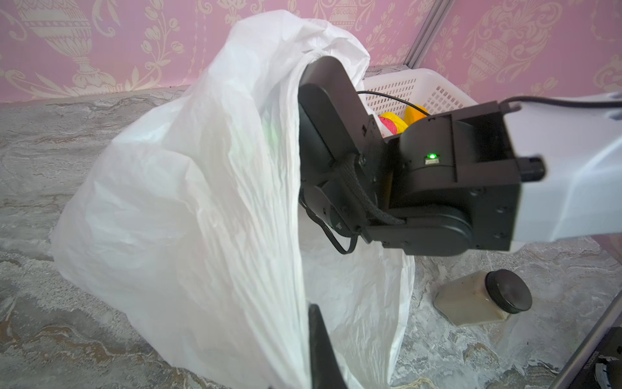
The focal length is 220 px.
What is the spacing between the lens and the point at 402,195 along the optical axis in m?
0.128

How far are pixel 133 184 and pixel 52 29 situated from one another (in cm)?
49.9

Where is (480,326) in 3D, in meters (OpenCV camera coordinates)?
(0.253, 0.187, 0.321)

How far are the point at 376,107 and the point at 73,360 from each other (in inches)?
22.79

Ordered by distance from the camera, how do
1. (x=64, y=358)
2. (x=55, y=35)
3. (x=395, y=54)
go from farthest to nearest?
(x=395, y=54)
(x=55, y=35)
(x=64, y=358)

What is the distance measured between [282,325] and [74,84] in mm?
612

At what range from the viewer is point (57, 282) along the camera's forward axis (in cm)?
26.1

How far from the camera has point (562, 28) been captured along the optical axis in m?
0.472

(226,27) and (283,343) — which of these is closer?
(283,343)

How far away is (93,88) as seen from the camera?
43.8 cm

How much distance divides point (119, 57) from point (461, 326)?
730 millimetres

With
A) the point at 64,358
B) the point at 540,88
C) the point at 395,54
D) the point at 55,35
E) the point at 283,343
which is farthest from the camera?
the point at 395,54

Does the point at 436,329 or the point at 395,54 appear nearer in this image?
the point at 436,329

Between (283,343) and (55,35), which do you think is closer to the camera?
(283,343)

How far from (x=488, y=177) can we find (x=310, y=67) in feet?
0.345

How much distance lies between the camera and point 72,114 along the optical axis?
0.392 m

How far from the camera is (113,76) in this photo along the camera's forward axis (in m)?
0.440

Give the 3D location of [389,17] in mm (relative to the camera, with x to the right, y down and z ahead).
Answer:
(226, -453, 613)

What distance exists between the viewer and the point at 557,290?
37.4 cm

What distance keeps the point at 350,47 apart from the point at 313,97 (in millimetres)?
79

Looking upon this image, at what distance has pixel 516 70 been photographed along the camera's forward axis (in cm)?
54.9

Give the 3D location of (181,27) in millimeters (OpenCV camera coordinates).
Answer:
(-249, -299, 428)

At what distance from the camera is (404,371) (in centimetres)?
27.6
